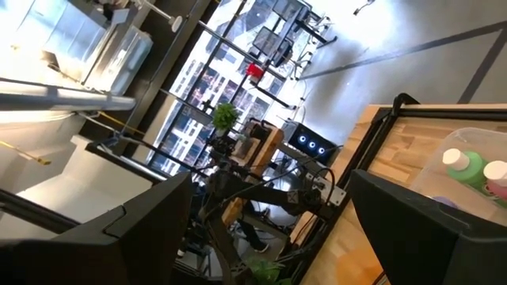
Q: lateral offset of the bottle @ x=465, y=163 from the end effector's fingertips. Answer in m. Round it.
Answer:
About 0.31 m to the right, I think.
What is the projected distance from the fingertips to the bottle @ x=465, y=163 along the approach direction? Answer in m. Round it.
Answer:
Around 0.25 m forward.
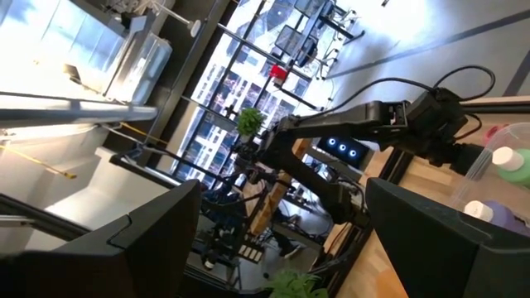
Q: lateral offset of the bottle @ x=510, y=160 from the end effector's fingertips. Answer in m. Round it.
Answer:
About 0.32 m to the right, I think.
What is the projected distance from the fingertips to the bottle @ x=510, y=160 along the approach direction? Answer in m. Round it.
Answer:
Around 0.23 m forward.
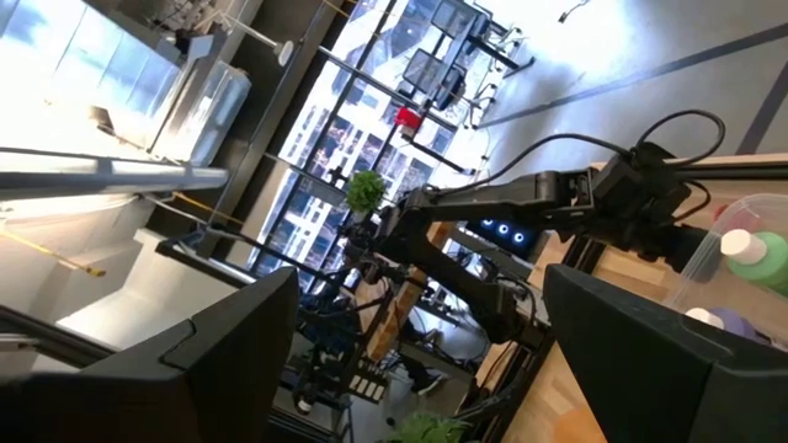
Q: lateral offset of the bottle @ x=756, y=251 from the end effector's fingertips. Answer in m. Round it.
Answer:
About 0.32 m to the right, I think.
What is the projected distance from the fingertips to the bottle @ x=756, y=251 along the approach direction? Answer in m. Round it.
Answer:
Around 0.23 m forward.
